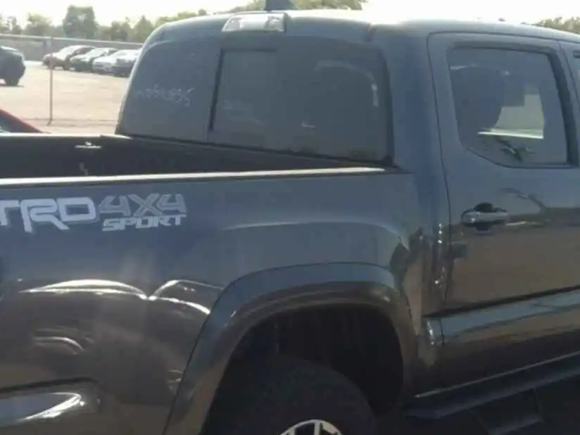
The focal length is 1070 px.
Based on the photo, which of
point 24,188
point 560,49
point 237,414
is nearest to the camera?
point 24,188

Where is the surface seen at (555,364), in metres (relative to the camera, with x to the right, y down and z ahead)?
(1.19, 0.67, 4.88)

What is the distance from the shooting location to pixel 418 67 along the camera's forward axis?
4.12 metres

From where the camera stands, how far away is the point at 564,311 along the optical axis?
4.71 m

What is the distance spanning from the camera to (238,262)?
3.23 metres

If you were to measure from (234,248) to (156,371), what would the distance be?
45cm

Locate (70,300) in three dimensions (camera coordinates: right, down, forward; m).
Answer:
(-0.58, 0.22, 2.82)

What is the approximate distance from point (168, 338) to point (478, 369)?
173cm

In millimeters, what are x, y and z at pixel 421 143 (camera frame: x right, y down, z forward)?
(480, -265, 4016)

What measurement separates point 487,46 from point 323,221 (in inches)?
54.7

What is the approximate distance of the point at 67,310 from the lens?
2.82 metres

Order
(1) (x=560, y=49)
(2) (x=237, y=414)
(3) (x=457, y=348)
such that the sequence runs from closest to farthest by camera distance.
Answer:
(2) (x=237, y=414), (3) (x=457, y=348), (1) (x=560, y=49)

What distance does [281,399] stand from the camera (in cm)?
341

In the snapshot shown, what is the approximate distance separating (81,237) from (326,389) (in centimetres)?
111

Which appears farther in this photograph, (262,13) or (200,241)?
(262,13)

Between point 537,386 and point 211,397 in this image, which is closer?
point 211,397

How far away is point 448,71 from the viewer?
13.9ft

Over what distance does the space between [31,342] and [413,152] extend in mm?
1763

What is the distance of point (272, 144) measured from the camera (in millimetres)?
4508

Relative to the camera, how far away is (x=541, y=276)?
4.53 metres

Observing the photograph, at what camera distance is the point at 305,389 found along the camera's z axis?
3.48 meters

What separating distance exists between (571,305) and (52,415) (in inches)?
105

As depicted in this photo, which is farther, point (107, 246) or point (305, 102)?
point (305, 102)
